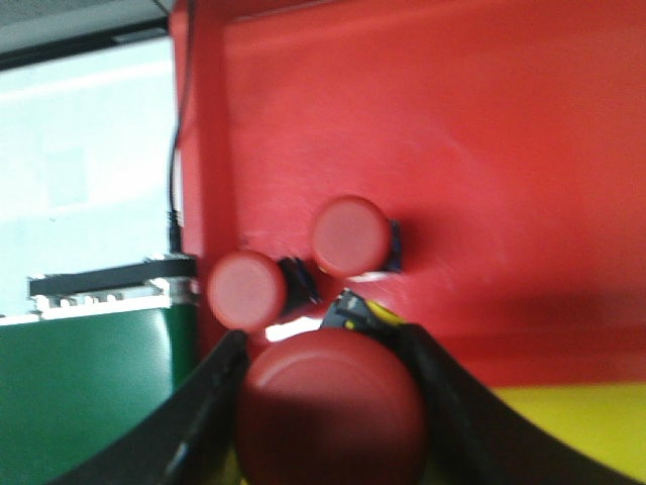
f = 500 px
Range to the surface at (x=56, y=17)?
approximately 32.4 cm
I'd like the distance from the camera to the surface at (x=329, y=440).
approximately 8.4 cm
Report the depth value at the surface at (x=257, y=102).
approximately 32.8 cm
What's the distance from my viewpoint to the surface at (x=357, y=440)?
approximately 8.4 cm
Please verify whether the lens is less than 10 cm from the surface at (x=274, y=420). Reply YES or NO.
YES
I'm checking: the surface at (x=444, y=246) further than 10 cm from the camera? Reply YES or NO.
YES
